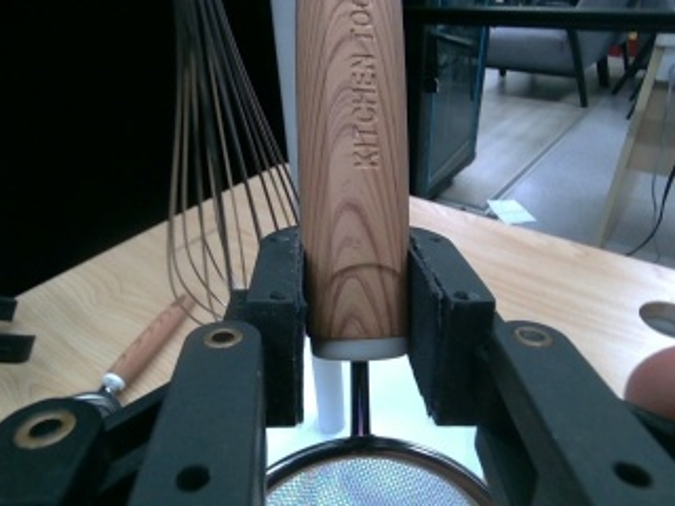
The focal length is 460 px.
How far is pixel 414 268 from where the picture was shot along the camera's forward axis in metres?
0.09

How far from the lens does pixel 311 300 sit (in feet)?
0.32

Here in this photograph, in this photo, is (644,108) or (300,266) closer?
(300,266)

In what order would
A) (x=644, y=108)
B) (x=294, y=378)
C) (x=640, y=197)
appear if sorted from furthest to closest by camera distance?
(x=640, y=197), (x=644, y=108), (x=294, y=378)

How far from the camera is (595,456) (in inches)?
2.02

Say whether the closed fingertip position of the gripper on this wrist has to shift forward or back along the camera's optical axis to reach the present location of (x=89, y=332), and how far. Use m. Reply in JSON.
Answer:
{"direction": "forward", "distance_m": 0.318}

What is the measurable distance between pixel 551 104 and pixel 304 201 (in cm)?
328.2

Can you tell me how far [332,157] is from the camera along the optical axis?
3.67 inches

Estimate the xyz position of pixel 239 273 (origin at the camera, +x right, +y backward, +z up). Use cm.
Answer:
(-10.7, -49.6, -2.2)

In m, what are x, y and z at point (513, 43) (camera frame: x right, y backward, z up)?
(1.021, -2.672, 1.219)

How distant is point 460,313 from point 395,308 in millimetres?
20

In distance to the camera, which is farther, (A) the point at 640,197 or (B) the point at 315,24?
(A) the point at 640,197

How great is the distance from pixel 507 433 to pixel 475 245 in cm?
46.5

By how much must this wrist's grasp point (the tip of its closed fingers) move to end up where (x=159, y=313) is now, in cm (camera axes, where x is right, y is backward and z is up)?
(-18.2, -33.6, -5.3)

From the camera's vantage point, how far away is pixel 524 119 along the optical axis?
275.5 cm

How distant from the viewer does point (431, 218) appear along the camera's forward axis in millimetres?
573

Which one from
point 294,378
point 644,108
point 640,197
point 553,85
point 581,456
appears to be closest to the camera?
point 581,456

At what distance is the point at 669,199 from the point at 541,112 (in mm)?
1128

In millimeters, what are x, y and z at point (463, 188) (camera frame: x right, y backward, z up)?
(559, -2061, 287)

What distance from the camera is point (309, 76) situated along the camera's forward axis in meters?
0.10

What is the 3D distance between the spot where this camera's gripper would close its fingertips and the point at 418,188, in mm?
1730

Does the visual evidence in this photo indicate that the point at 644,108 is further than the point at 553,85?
No

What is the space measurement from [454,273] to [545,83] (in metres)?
3.80

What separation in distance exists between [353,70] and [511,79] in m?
3.87

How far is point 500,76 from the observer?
358.9 centimetres

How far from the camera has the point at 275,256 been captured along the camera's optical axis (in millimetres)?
93

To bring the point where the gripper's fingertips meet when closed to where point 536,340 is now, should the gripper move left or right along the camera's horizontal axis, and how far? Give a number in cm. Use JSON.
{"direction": "right", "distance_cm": 2.6}
